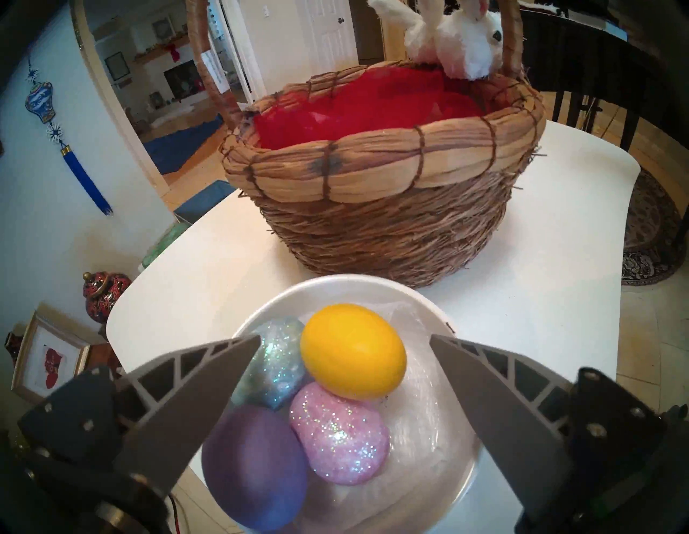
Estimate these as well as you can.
What's the distance to the shallow white round bowl near (461, 480) from the camera position in centimetres? 8.7 cm
Depth order question: does pixel (494, 177) come after the smooth yellow egg near (352, 352) going away from the camera? yes
What's the camera's distance to pixel (449, 327) in centimetres? 12.8 cm
Guess how far pixel (173, 63) is from the lens. In centimetres, please. 375.1 cm
what depth is pixel (543, 203) at
In centimetres, please. 24.9 cm
What's the camera depth reading for pixel (318, 202) in centimetres? 13.1 cm
